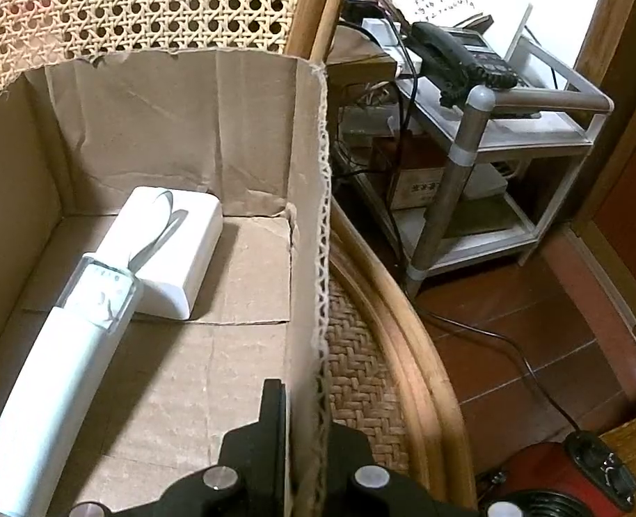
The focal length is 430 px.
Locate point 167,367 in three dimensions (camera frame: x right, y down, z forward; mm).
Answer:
(-69, 50, 184)

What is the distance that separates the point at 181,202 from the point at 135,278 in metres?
0.06

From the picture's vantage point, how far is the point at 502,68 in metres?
0.49

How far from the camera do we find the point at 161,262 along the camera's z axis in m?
0.19

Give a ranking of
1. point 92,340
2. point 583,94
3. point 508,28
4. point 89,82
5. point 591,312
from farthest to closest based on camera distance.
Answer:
point 591,312 → point 508,28 → point 583,94 → point 89,82 → point 92,340

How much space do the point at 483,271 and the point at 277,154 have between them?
2.413 feet

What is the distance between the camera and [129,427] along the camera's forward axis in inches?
6.39

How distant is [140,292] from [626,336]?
1012mm

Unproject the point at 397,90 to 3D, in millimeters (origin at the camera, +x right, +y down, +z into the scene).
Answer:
(124, -257, 616)

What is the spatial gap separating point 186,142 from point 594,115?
0.67 metres

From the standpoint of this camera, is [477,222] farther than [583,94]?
Yes

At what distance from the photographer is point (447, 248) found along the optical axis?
0.76 m

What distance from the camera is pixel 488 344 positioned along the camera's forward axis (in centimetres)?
74.6

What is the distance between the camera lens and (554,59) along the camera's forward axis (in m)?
0.64

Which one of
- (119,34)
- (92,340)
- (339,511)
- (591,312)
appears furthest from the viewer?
(591,312)

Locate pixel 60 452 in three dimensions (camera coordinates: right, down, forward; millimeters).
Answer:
(-98, 74, 131)

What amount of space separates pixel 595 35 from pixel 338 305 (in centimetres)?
74.6

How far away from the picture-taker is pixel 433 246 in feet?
2.23

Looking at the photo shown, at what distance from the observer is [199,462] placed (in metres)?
0.16

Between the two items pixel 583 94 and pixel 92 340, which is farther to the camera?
pixel 583 94

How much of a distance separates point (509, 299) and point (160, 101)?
79.4cm

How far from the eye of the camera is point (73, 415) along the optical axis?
0.14 meters

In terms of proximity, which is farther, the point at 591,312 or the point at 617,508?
the point at 591,312
